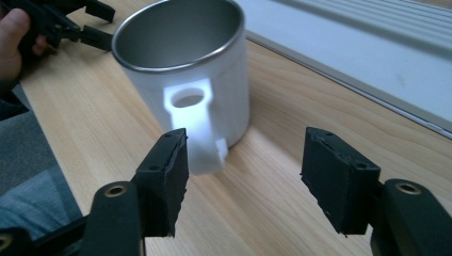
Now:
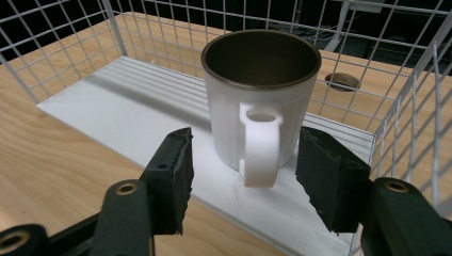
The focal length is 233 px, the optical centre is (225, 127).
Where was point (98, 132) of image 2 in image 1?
[250, 25]
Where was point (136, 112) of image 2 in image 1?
[283, 12]
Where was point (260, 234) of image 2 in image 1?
[429, 118]
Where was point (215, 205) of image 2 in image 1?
[379, 89]
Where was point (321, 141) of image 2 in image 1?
on the gripper
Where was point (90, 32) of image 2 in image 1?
out of view
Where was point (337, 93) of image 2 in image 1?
out of view
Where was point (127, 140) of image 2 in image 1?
[279, 33]
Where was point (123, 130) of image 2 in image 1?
[273, 25]
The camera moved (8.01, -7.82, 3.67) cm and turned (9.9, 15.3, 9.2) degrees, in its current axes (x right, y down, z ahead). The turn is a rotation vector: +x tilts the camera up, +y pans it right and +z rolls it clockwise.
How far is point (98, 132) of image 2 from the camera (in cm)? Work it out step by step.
Same point in image 1: (250, 25)
Lens distortion: small
With the camera's turn undone = (250, 25) rotated by (-9.9, -15.3, -9.2) degrees = (175, 71)
Disparity in x = 175 - 98 = 77 px
Pixels from centre = 175 - 225 = -50 px
Depth = (focal length * move right - pixels from centre * move ahead) / disparity = (233 * 8.01 - (-50) * 3.67) / 77 = (1866.33 - (-183.5)) / 77 = 2049.83 / 77 = 26.6 cm
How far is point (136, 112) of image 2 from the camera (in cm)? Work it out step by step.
Same point in image 1: (283, 12)
Lens distortion: small
With the camera's turn undone = (283, 12) rotated by (-9.9, -15.3, -9.2) degrees = (204, 58)
Disparity in x = 204 - 136 = 68 px
Pixels from centre = 204 - 225 = -21 px
Depth = (focal length * move right - pixels from centre * move ahead) / disparity = (233 * 8.01 - (-21) * 3.67) / 68 = (1866.33 - (-77.07)) / 68 = 1943.4 / 68 = 28.6 cm
